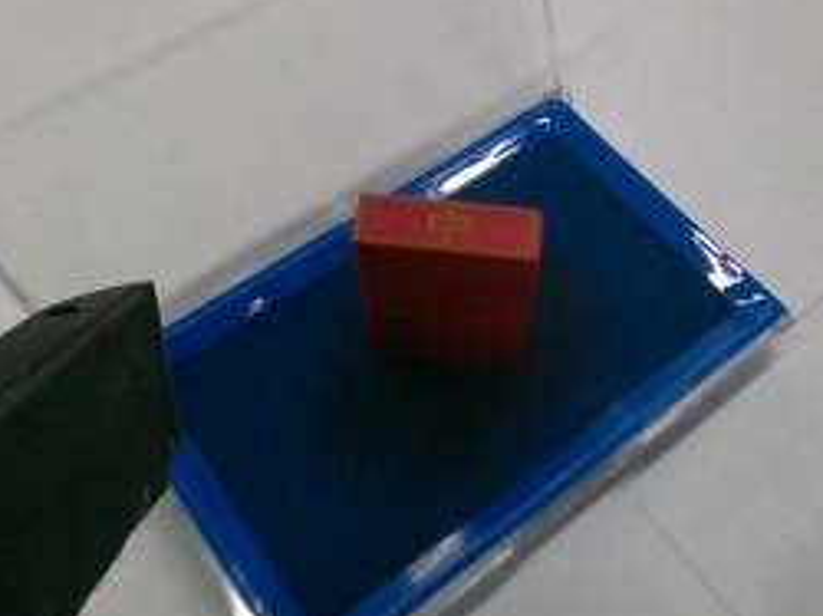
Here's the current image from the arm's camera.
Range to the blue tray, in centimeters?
about 14.9 centimetres
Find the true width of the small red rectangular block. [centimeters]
about 3.1 centimetres
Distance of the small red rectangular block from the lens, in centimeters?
about 12.5 centimetres
